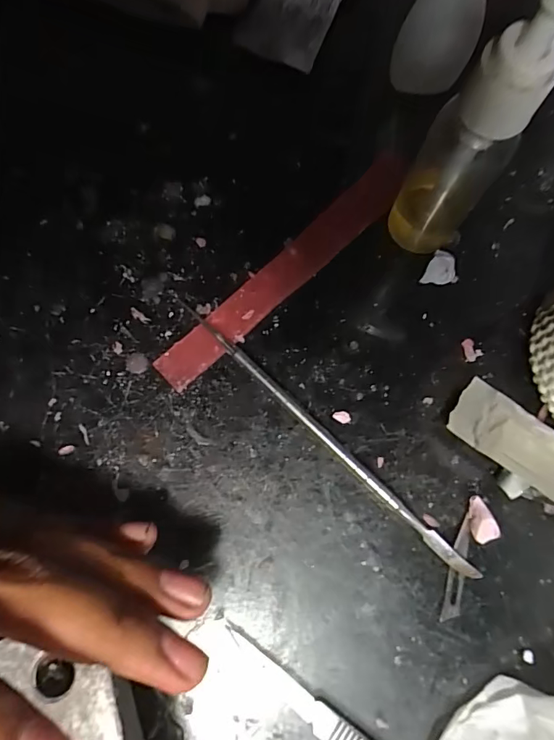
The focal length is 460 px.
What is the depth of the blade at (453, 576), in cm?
17.4
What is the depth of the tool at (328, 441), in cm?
18.3
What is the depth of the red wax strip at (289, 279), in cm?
20.0
